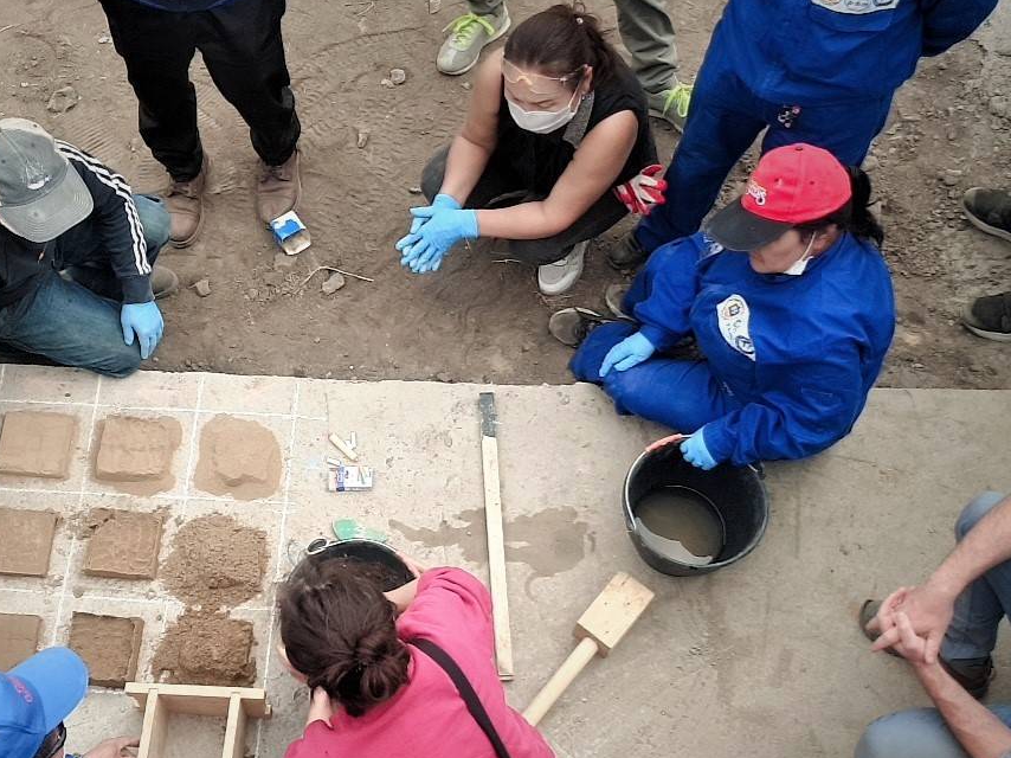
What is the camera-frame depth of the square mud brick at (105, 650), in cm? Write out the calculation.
Edge pixels: (106, 615), (107, 687)
Physical size across the line of sight: about 22.1 cm
Size in pixels = sqrt((107 - 106)^2 + (687 - 615)^2) = 72 px
Focal length: about 1030 px
Depth = focal length * physical size / size in pixels = 1030 * 22.1 / 72 = 316.2 cm
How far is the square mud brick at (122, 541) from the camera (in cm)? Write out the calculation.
Edge pixels: (84, 546), (161, 546)
Physical size across the line of sight: about 24.4 cm
Size in pixels = 161 - 84 = 77 px
Depth = focal length * physical size / size in pixels = 1030 * 24.4 / 77 = 326.4 cm
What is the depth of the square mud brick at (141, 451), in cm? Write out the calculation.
Edge pixels: (92, 451), (177, 451)
Physical size across the line of sight: about 28.1 cm
Size in pixels = 177 - 92 = 85 px
Depth = focal length * physical size / size in pixels = 1030 * 28.1 / 85 = 340.5 cm
